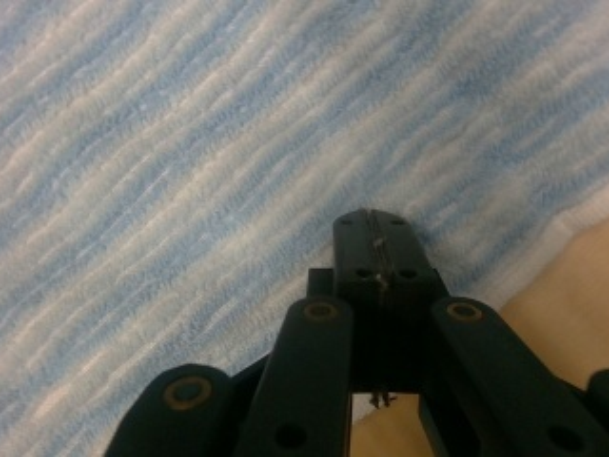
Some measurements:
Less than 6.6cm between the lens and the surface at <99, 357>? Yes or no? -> no
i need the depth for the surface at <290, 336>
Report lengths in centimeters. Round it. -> Its depth is about 7cm.
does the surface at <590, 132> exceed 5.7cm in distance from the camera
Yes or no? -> yes
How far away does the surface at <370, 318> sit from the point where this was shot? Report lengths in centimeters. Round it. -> Somewhere near 8cm.
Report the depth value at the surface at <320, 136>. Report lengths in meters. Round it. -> Roughly 0.12m.
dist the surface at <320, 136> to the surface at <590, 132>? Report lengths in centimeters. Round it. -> Around 8cm.
